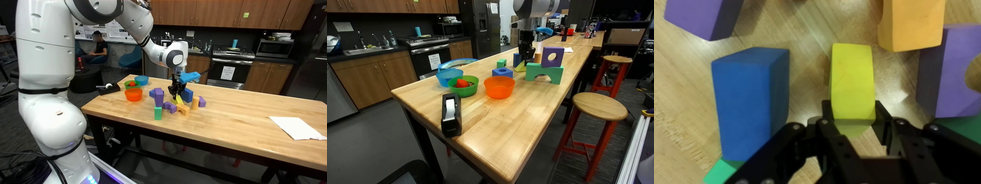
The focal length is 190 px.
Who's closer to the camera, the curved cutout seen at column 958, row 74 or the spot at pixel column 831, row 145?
the spot at pixel column 831, row 145
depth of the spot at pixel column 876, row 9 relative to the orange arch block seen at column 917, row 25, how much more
3.3 cm
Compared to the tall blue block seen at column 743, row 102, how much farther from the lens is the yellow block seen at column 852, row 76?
4.0 cm
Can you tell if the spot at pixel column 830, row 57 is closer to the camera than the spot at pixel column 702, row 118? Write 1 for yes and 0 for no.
1
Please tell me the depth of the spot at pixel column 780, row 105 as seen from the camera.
15.9 cm
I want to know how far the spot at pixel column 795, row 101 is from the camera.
20.7 cm
